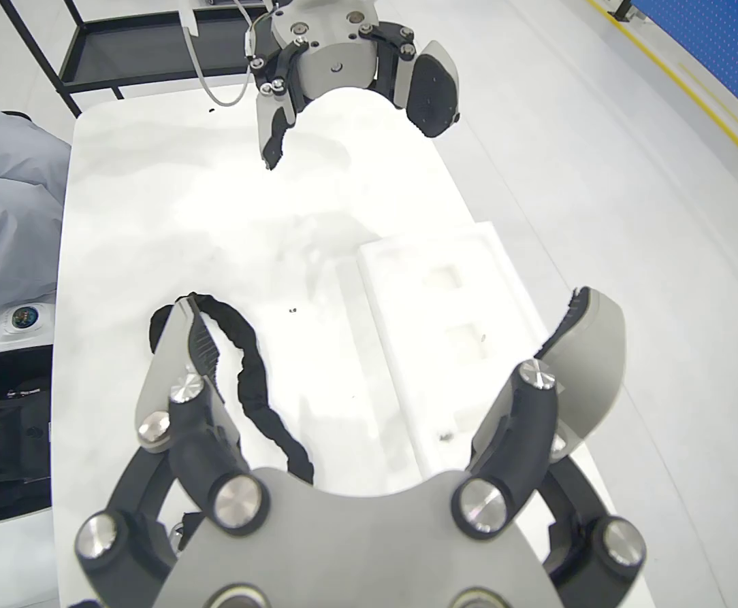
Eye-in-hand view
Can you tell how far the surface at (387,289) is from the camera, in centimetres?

roughly 41.3 cm

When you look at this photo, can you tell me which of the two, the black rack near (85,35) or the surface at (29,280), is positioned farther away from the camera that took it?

the black rack near (85,35)

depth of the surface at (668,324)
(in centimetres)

roughly 115.9 cm

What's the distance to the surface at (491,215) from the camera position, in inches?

roughly 48.2 in

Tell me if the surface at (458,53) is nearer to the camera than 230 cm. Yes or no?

yes

